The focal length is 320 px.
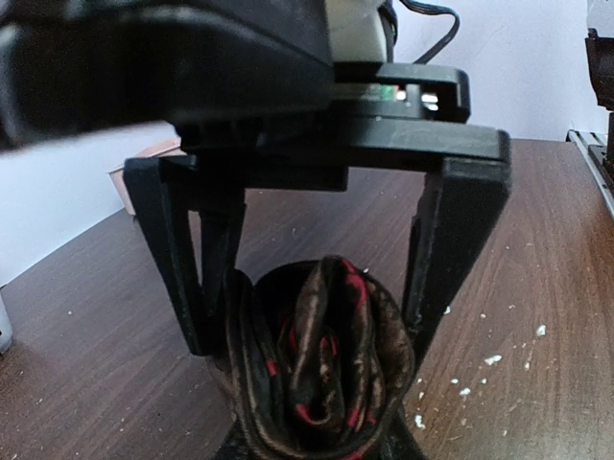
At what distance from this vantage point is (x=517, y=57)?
15.46 inches

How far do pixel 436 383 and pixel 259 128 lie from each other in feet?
0.41

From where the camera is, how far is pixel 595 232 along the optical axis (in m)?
0.18

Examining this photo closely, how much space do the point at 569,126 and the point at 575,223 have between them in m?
0.34

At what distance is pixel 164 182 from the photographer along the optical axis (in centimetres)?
8.9

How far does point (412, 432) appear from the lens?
10.9 cm

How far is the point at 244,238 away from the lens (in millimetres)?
296

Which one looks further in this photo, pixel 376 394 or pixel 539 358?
pixel 539 358

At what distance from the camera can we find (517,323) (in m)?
0.14

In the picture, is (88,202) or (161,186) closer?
(161,186)

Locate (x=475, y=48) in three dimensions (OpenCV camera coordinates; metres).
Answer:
(0.261, -0.313, 0.422)

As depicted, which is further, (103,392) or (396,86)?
(103,392)

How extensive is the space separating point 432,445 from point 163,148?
67.4 centimetres

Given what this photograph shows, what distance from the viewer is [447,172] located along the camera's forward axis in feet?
0.23

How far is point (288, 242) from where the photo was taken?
0.27m

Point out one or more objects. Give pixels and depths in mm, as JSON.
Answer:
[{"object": "roll", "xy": [326, 374], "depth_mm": 73}]

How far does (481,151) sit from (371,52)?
0.05 meters

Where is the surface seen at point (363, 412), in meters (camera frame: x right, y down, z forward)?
(0.011, 0.040, 0.066)
